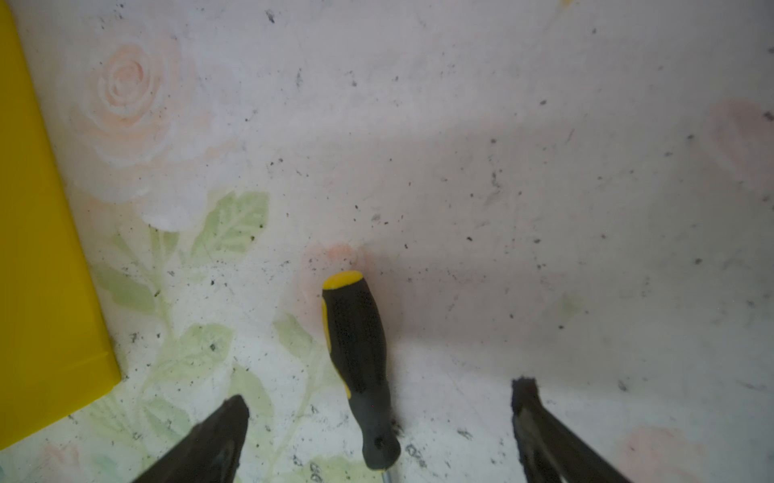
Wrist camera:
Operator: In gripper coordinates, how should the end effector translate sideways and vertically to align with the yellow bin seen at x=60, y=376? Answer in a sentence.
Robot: It's 15.7 cm to the left and 2.3 cm down in the gripper's frame.
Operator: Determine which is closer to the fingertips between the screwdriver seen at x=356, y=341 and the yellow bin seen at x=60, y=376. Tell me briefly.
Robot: My pick is the screwdriver.
